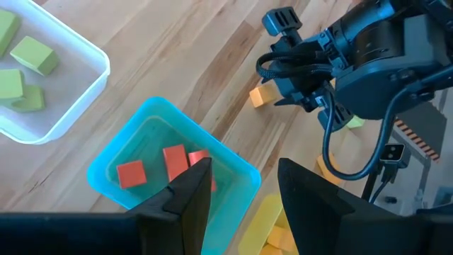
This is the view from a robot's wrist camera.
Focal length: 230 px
Query: Is it wrong to say that the orange block at column 131, row 170 sits right of the orange-yellow cube at column 263, row 94 from the camera's point of view?
Result: Yes.
Query: Drag the orange block at column 131, row 170 horizontally toward the nearest side edge of the frame. Which of its sides is at the front, left or right?
Result: Left.
Query: Which of the orange block at column 131, row 170 or the orange-yellow cube at column 263, row 94 has the larger y coordinate if y increases upward in the image?
Result: The orange-yellow cube.
